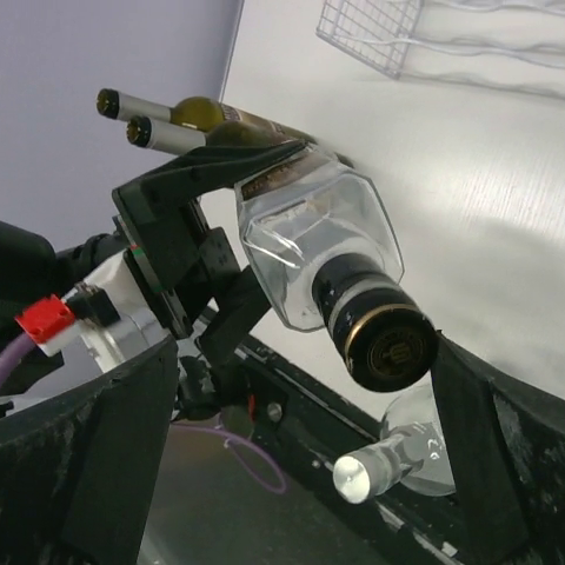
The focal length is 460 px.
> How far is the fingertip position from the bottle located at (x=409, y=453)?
approx. 0.238 m
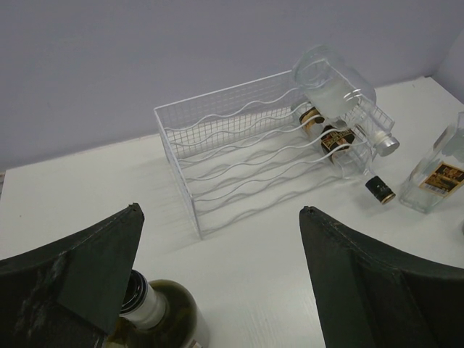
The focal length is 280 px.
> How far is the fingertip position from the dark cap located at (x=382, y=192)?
approx. 0.447 m
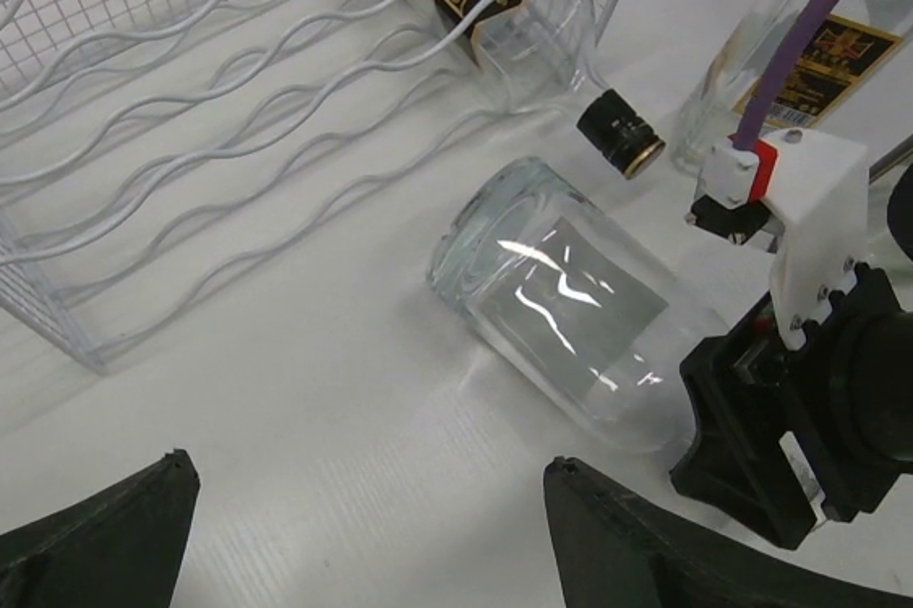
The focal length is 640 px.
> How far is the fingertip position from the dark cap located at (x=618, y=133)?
approx. 0.309 m
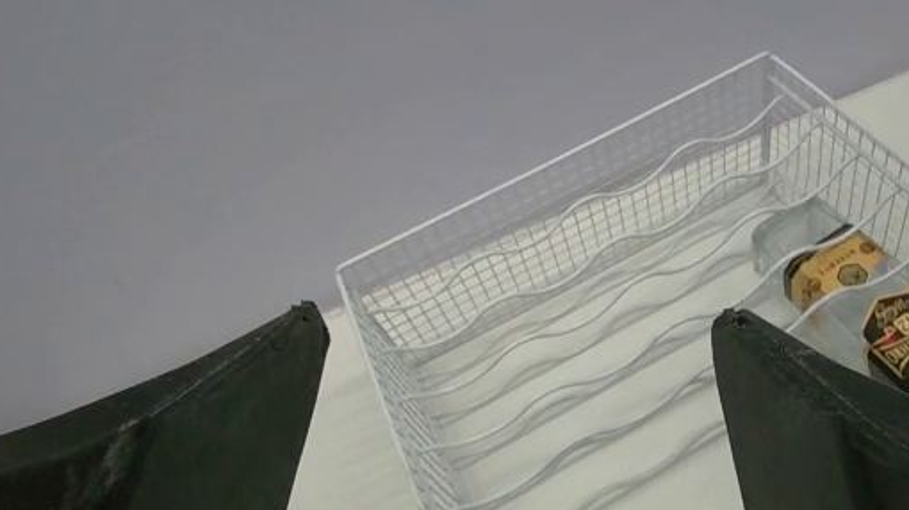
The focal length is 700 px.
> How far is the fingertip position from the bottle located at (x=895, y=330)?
approx. 0.370 m
